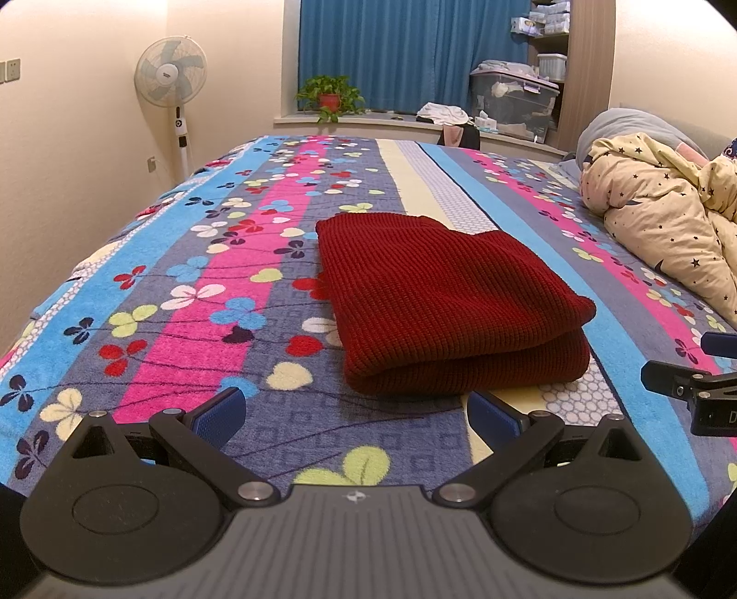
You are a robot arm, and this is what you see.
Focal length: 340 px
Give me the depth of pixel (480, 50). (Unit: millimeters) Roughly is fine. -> 2048
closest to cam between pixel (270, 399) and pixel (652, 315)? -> pixel (270, 399)
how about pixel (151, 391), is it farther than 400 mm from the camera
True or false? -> false
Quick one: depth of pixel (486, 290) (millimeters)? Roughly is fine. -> 291
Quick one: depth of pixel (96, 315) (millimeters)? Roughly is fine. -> 360
